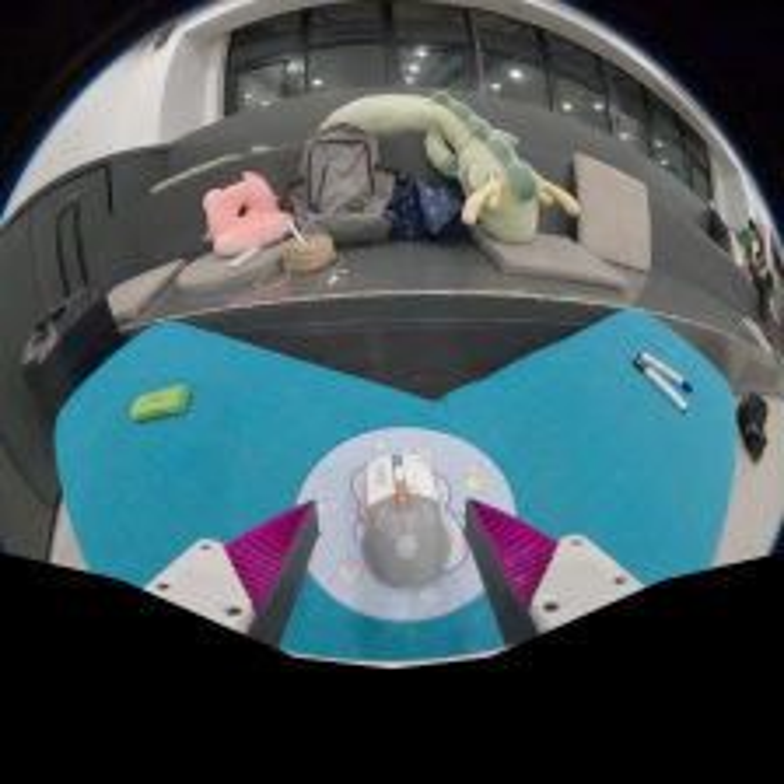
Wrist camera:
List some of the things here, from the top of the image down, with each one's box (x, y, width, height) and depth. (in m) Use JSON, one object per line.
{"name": "gray backpack", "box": [290, 122, 106, 123], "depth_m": 0.804}
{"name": "gray cushion", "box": [574, 154, 77, 119], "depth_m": 0.846}
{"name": "pink neck pillow", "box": [203, 172, 87, 84], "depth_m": 0.890}
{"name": "dark blue bag", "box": [388, 175, 78, 63], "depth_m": 0.874}
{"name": "gray cushion", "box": [469, 224, 157, 66], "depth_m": 0.777}
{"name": "gray cushion", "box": [178, 242, 106, 52], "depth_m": 0.736}
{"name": "green eraser", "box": [130, 385, 59, 39], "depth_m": 0.343}
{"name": "gray computer mouse", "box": [360, 455, 92, 133], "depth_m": 0.203}

